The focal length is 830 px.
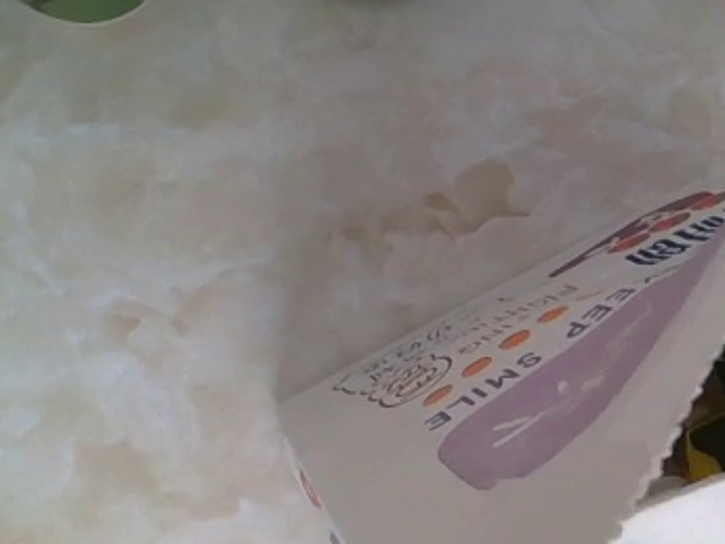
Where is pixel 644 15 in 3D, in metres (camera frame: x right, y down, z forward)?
(0.124, -0.113, 0.361)

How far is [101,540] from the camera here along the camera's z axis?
32.4cm

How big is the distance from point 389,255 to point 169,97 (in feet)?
0.343

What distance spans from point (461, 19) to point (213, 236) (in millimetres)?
136

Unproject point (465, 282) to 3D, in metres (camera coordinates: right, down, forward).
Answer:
(0.044, 0.005, 0.345)

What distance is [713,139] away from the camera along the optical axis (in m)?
0.361

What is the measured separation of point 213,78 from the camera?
0.338 m

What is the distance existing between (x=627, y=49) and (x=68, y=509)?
0.298 m

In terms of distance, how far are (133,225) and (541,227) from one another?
16.4 centimetres

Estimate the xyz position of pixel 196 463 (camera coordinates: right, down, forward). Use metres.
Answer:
(-0.064, 0.075, 0.329)

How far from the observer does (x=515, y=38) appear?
35.3cm

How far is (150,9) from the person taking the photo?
0.337m

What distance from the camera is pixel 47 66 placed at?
33.2 centimetres

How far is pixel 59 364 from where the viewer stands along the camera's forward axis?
32.6cm

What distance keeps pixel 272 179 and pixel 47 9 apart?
9.6 cm

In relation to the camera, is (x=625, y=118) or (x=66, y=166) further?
(x=625, y=118)

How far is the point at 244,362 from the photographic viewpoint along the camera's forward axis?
1.095 feet

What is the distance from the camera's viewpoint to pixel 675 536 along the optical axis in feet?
0.531

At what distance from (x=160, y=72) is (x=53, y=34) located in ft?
0.132

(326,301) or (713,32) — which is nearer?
(326,301)

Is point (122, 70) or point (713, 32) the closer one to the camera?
point (122, 70)
